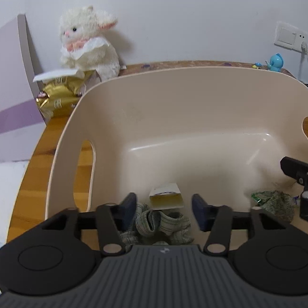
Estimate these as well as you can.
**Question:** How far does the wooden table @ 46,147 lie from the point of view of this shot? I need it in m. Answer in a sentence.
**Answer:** Measured from the camera, the wooden table @ 46,147 is 0.309 m away.

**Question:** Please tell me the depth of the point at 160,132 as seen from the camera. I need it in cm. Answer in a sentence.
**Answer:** The range from the camera to the point at 160,132 is 26.1 cm.

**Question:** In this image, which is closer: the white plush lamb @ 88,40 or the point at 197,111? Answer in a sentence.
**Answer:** In the comparison between the white plush lamb @ 88,40 and the point at 197,111, the closer to the camera is the point at 197,111.

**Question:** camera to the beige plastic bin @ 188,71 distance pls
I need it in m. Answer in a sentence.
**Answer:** From the viewpoint of this photo, the beige plastic bin @ 188,71 is 0.194 m away.

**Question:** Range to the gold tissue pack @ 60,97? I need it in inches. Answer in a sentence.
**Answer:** The z-distance from the camera to the gold tissue pack @ 60,97 is 13.0 in.

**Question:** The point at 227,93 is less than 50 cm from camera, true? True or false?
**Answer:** True

